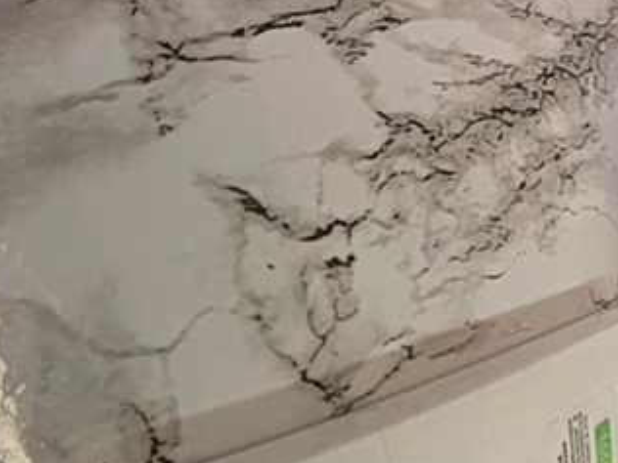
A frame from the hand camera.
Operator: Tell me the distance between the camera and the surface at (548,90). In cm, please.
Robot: Depth: 17.3 centimetres.
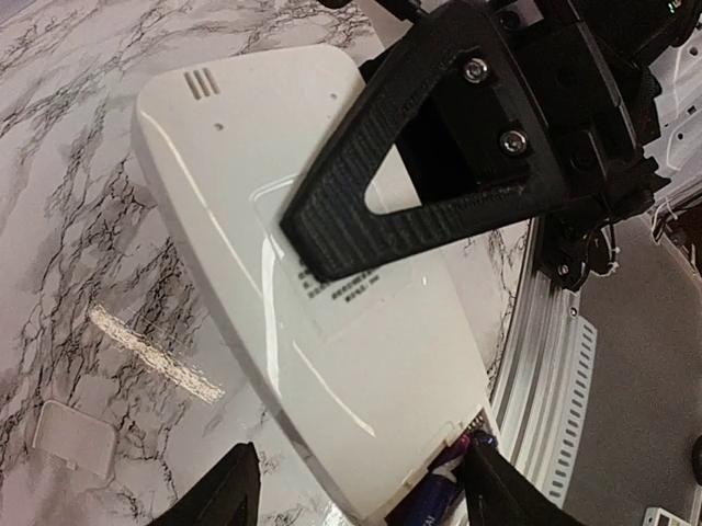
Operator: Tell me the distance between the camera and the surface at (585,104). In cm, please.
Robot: Depth: 8.4 centimetres.
